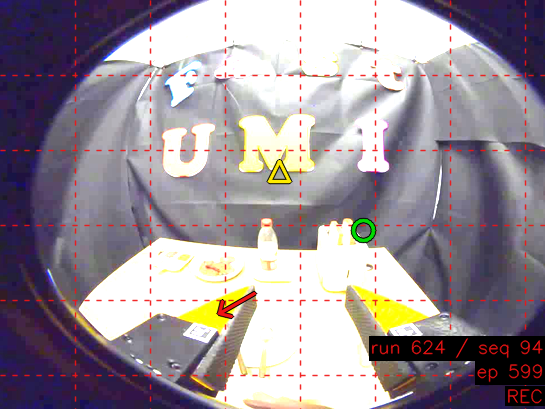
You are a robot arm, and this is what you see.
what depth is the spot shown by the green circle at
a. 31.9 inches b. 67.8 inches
a
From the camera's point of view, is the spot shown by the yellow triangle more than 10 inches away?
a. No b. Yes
b
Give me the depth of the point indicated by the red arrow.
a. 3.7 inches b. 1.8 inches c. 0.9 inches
a
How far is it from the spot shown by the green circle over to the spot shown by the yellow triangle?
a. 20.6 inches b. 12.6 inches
a
